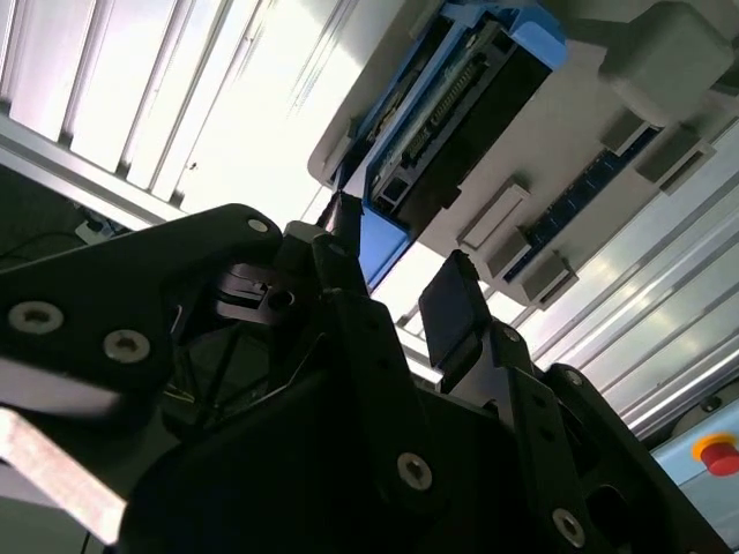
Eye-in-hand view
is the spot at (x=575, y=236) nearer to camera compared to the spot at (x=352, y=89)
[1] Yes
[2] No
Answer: 2
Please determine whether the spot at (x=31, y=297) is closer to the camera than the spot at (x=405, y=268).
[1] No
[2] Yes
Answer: 2
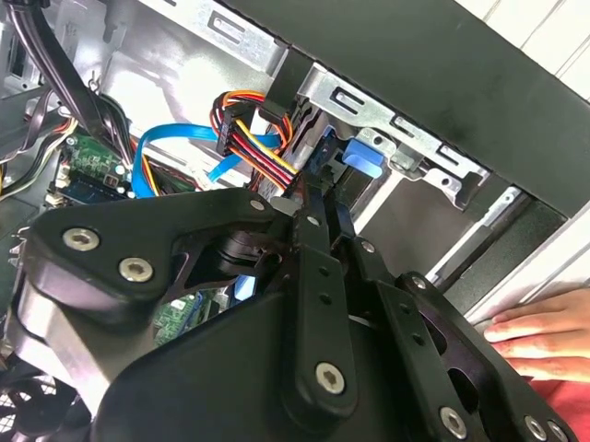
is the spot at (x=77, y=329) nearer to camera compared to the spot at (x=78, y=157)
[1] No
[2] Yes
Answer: 2
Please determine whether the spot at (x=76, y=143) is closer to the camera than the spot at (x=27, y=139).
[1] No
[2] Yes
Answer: 1
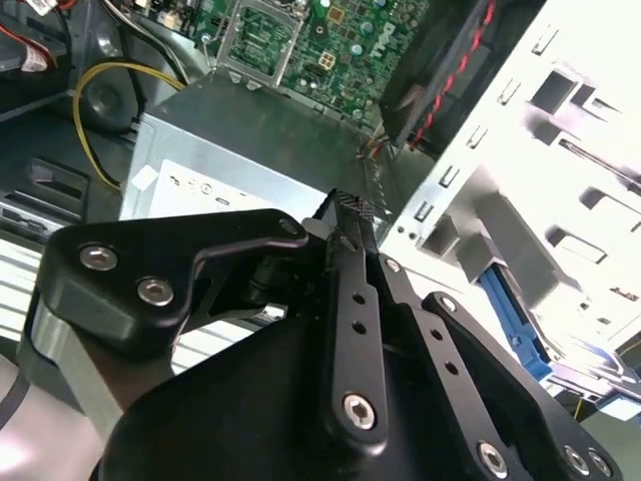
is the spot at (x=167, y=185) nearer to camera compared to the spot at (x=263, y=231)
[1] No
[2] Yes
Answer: 1
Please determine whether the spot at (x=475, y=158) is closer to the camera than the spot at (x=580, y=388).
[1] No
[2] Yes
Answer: 2
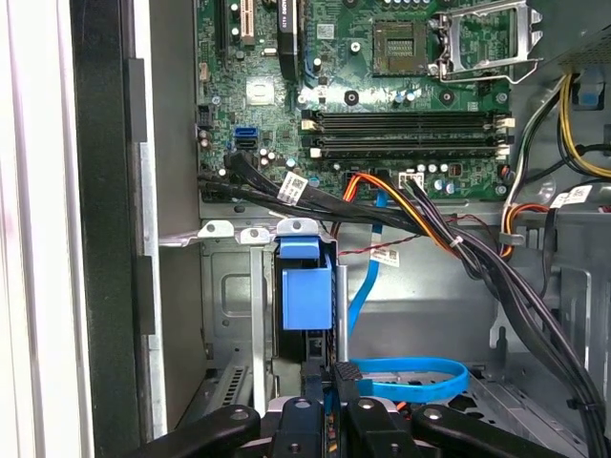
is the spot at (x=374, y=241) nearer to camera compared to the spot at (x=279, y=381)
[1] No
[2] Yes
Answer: 1
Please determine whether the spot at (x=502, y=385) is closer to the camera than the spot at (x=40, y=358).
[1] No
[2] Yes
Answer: 1
